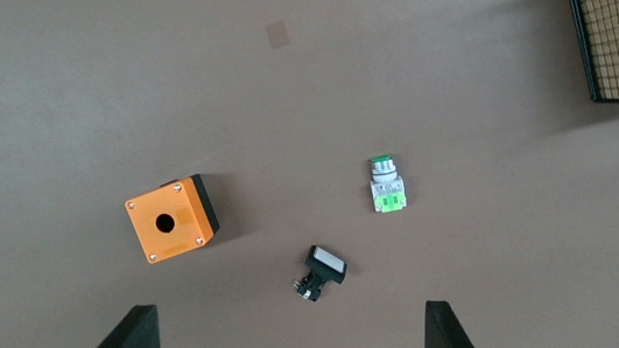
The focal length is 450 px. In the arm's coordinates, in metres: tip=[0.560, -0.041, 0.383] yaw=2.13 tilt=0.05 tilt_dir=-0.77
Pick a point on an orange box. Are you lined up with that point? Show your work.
Orange box: pixel (173, 218)
Going straight down, the gripper lands at: (330, 162)
Gap right in the image ≈ -0.173 m
Gap up in the image ≈ -0.051 m
Image right, in the arm's axes = (cos(yaw), sin(yaw)) = (cos(2.13), sin(2.13)) = (-0.531, 0.848)
Image up, in the arm's axes = (-sin(yaw), cos(yaw)) = (-0.848, -0.531)
Move = gap right × image right + gap up × image up = -0.173 × (-0.531, 0.848) + (-0.051) × (-0.848, -0.531) = (0.135, -0.120) m
New position = tip + move = (0.560, -0.041) + (0.135, -0.120) = (0.695, -0.161) m
Length of the move = √(0.135² + (-0.120)²) = 0.181 m
Lined up (within 0.02 m)? 0.181 ≥ 0.02, so no
